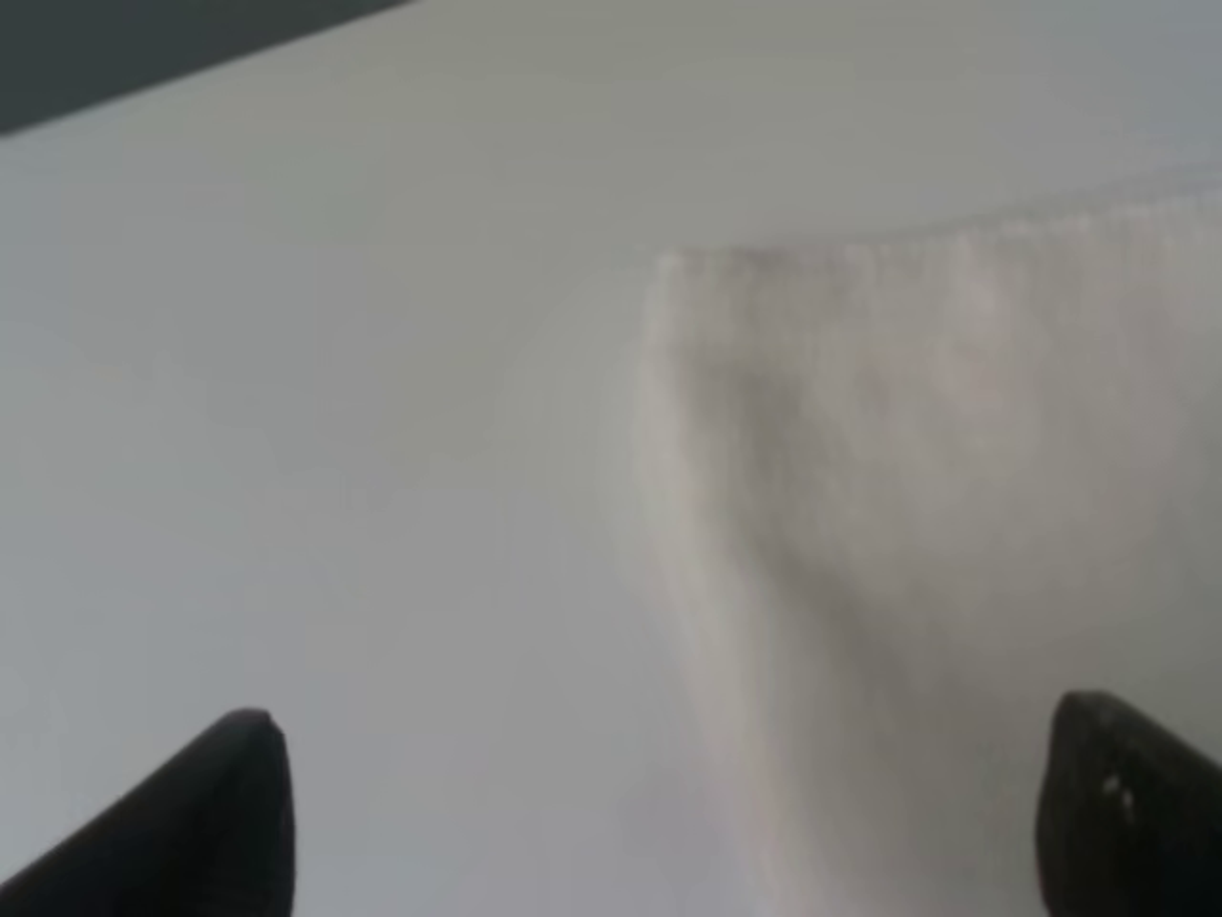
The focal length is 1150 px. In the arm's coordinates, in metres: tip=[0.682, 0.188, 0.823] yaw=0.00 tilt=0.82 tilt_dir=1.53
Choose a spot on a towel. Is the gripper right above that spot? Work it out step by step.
Towel: pixel (930, 453)
Where the gripper would land: (622, 838)
Gap right in the picture ≈ 0.061 m
Gap up in the picture ≈ 0.069 m
Picture right, in the arm's axes = (cos(yaw), sin(yaw)) = (cos(0.00), sin(0.00)) = (1.000, 0.000)
Picture up, in the arm's axes = (-sin(yaw), cos(yaw)) = (0.000, 1.000)
Move = gap right × picture right + gap up × picture up = 0.061 × (1.000, 0.000) + 0.069 × (0.000, 1.000) = (0.061, 0.069) m
Target = tip + move = (0.682, 0.188) + (0.061, 0.069) = (0.743, 0.257) m
Distance to move = √(0.061² + 0.069²) = 0.092 m
Lined up (within 0.02 m)? 0.092 ≥ 0.02, so no
